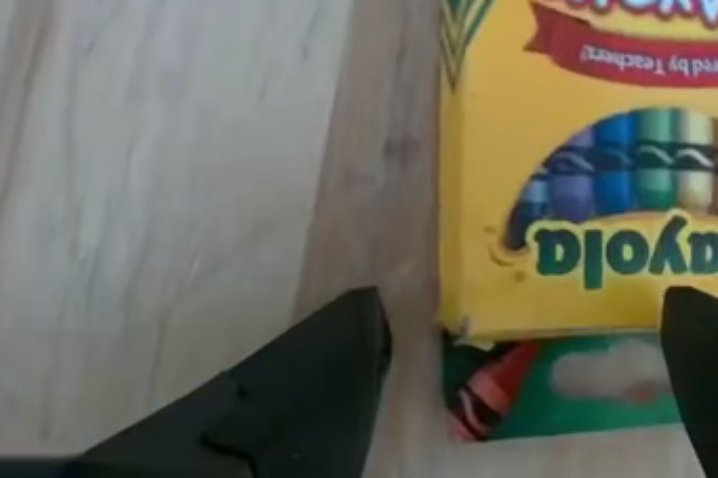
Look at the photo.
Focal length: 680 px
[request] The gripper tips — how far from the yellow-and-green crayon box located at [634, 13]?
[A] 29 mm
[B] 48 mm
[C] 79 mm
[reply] [B]
